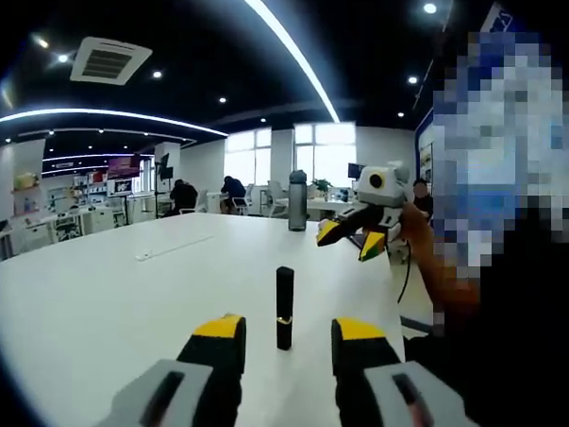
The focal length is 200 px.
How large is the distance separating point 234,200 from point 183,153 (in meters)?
3.52

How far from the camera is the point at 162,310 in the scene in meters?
0.23

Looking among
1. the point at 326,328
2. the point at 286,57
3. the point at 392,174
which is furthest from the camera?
the point at 286,57

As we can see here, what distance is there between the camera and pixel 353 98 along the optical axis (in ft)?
10.62

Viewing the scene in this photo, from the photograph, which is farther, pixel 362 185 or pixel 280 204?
pixel 280 204

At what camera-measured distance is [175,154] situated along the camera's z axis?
5.53m

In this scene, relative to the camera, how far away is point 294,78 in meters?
2.81

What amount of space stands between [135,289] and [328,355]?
1.134ft

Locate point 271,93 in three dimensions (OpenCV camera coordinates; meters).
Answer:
(-0.259, -2.312, 3.316)

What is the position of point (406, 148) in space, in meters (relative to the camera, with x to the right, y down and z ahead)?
(2.717, -1.492, 3.705)

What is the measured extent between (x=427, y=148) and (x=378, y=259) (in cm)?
350.6

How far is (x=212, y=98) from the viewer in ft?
10.99

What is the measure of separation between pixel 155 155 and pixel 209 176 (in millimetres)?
2141

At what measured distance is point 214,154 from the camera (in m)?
5.58

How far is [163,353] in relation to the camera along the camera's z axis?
0.15 meters

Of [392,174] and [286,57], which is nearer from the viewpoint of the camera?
[392,174]

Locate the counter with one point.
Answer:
(124,306)

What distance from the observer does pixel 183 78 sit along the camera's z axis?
245.1cm
